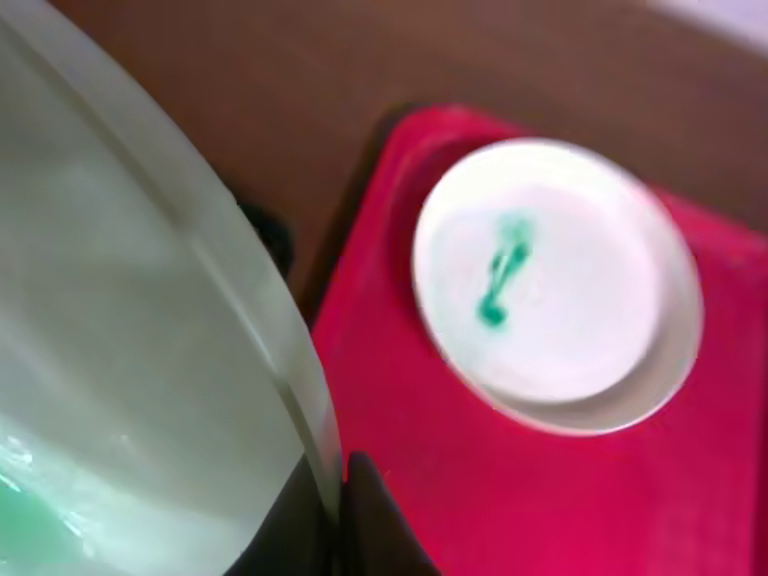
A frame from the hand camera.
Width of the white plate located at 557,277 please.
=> approximately 18.6cm
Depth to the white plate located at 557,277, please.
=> approximately 33.6cm
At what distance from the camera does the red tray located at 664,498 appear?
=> approximately 30.1cm
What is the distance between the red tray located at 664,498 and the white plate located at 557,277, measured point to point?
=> approximately 14.3cm
